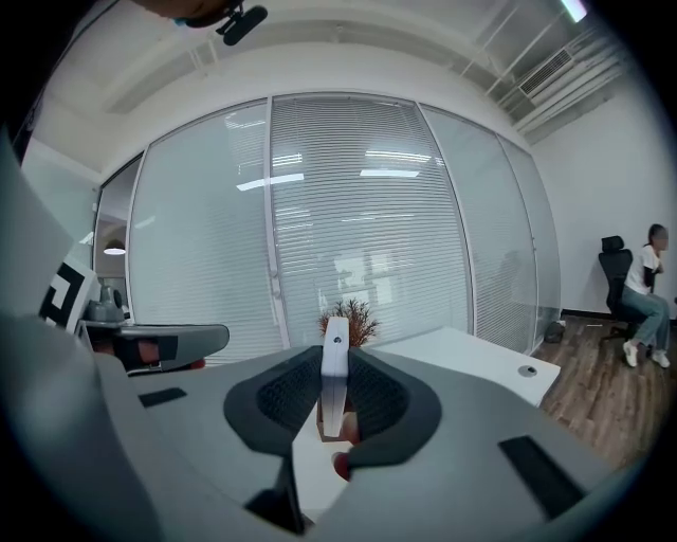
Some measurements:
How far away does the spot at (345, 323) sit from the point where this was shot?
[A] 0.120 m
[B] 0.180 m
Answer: A
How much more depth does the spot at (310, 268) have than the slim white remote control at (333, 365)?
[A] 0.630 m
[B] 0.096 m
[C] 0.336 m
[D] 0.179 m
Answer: A
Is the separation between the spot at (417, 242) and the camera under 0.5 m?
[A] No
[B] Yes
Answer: A
